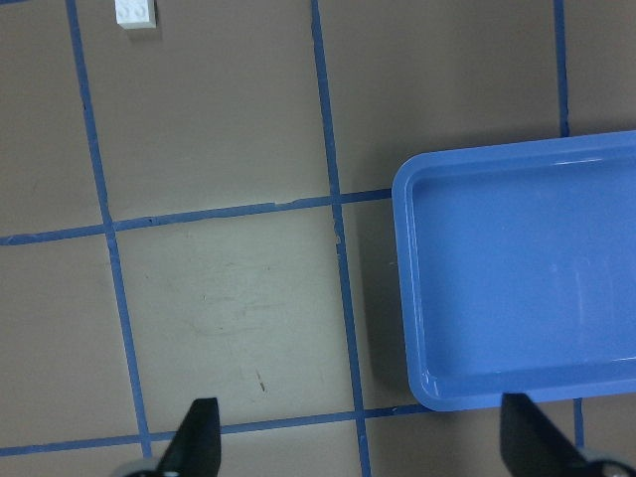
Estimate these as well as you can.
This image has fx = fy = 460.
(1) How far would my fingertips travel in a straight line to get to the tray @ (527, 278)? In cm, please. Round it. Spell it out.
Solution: Thirty-nine centimetres.
